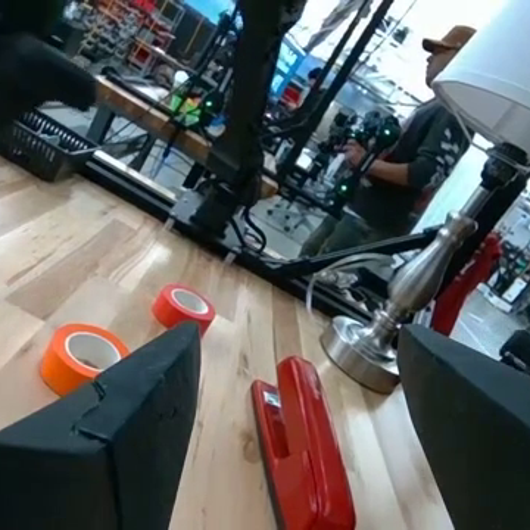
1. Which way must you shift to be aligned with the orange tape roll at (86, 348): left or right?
Left, no doubt.
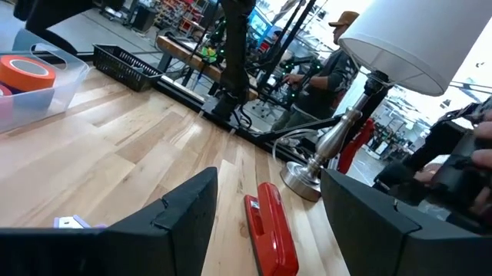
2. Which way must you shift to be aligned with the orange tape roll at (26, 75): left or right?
Left, no doubt.
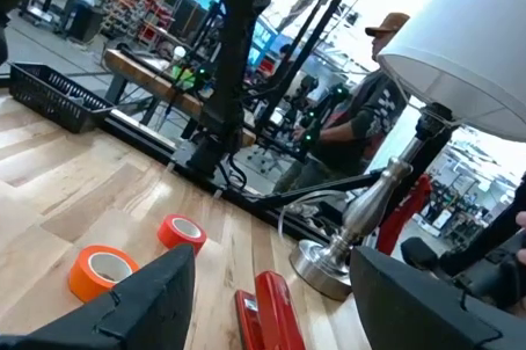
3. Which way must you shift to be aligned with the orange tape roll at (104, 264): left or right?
Left, no doubt.
